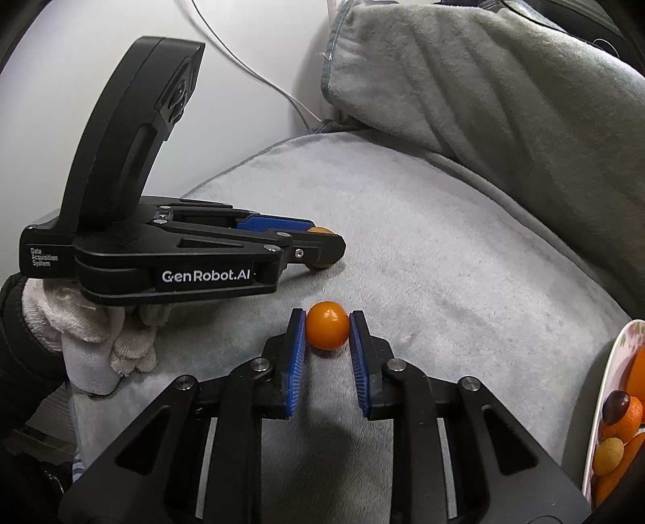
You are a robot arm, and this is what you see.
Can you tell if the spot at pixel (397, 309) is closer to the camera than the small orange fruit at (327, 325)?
No.
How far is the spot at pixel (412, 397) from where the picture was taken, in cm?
Approximately 6.1 centimeters.
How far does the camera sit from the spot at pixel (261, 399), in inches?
Approximately 2.6 inches.
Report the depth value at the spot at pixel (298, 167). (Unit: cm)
Approximately 27.0 centimeters.
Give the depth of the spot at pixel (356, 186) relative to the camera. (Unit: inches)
Approximately 9.2 inches.
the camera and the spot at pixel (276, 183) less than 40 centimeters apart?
Yes.
